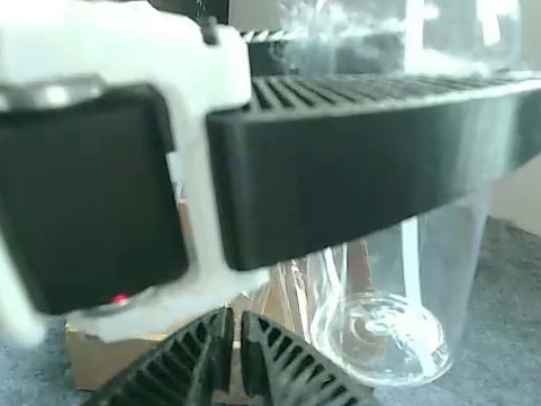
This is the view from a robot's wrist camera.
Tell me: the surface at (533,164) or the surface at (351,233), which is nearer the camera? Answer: The surface at (351,233).
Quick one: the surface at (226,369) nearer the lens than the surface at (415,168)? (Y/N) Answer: N.
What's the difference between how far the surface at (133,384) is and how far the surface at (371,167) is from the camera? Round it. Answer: 0.02 m.
